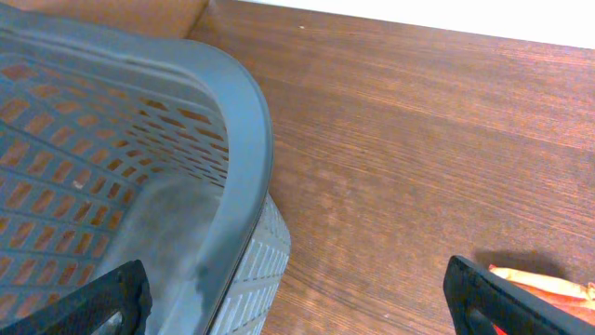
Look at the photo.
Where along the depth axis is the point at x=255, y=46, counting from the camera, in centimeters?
52.5
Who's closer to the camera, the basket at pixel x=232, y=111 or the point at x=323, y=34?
basket at pixel x=232, y=111
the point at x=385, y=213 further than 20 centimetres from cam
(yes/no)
yes
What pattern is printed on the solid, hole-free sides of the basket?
The basket's sides aren't solid; they have rows of holes through them.
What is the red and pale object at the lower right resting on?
It is resting on the brown wood-grain surface.
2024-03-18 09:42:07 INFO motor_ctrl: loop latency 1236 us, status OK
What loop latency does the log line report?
1236 us
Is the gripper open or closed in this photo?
It is open.
